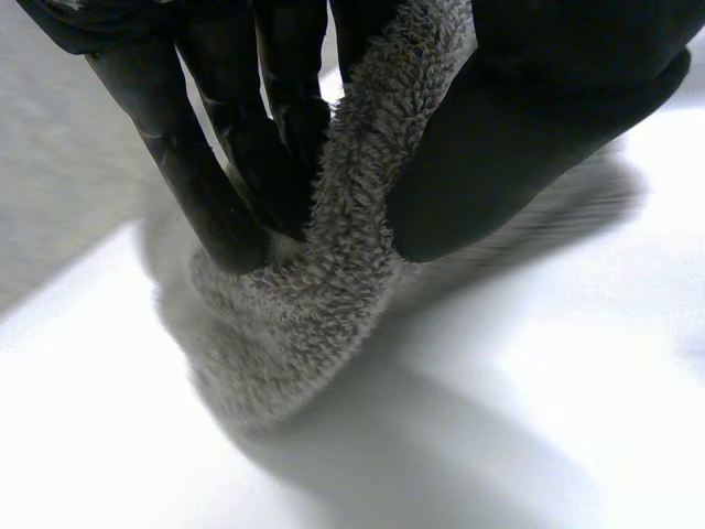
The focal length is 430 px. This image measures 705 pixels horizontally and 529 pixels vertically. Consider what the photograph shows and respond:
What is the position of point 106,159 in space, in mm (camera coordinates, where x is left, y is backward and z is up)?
(345, -599, 152)

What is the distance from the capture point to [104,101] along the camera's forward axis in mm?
581

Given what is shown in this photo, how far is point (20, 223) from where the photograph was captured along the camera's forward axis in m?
0.55

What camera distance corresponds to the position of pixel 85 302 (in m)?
0.46

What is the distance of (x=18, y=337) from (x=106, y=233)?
0.633ft

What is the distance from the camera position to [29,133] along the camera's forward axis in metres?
0.54

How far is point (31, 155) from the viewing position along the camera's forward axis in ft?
1.79

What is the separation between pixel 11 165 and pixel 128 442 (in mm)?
459

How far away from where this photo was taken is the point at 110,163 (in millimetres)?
603

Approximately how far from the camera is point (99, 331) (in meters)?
0.40

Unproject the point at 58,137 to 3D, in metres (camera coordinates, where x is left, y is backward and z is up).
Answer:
(0.385, -0.560, 0.171)

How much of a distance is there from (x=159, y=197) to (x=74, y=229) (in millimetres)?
120

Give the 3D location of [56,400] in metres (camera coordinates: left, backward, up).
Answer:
(0.236, -0.341, -0.105)

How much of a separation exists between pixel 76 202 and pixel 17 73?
163 mm

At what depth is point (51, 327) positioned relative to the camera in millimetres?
453

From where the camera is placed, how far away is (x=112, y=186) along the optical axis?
611 mm
